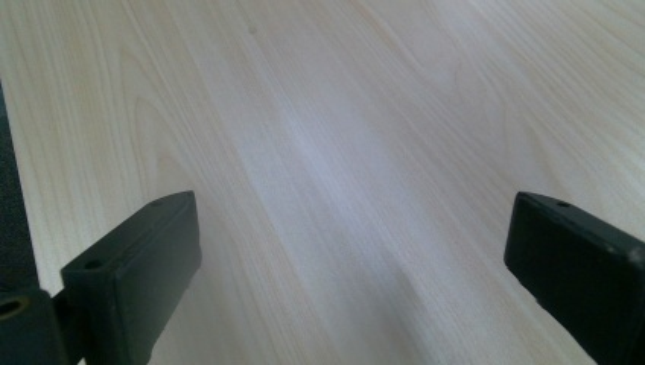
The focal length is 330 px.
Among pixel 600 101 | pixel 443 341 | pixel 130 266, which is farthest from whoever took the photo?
pixel 600 101

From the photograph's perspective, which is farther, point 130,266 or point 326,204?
point 326,204

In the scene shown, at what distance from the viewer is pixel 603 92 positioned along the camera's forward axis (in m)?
0.195

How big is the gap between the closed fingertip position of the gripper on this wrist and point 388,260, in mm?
59

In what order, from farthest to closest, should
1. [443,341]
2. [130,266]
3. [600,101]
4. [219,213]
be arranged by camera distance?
[600,101], [219,213], [443,341], [130,266]

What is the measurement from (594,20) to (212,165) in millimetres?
260

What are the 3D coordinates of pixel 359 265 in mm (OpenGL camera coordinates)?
(18, -39, -157)

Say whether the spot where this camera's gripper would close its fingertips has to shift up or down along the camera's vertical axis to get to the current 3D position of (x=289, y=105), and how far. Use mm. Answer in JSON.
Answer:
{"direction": "up", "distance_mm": 51}

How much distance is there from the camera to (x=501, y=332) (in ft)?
0.479

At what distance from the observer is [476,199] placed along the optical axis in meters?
0.169

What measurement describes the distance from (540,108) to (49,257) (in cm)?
27.1

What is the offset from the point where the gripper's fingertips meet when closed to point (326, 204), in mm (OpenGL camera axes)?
(-7, -5, -56)

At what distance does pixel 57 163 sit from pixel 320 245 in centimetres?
14.8

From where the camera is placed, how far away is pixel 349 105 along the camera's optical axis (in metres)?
0.191

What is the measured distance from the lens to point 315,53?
8.06 inches

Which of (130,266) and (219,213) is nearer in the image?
(130,266)

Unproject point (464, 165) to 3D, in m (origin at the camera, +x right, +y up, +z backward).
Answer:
(0.076, 0.009, -0.177)

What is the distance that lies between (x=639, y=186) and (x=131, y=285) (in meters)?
0.231

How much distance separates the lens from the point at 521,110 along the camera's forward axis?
190 mm

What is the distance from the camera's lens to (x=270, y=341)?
14.4 cm

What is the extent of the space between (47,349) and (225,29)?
8.02 inches

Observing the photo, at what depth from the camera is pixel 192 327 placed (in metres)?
0.146

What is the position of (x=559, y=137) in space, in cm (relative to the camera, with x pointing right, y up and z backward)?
(13.2, 2.5, -18.3)

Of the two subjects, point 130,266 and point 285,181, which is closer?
point 130,266

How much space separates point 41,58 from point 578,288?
282 millimetres

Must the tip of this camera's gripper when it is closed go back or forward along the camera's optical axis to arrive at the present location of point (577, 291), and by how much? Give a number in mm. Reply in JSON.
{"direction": "back", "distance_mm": 39}

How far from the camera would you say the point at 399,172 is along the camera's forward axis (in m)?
0.175
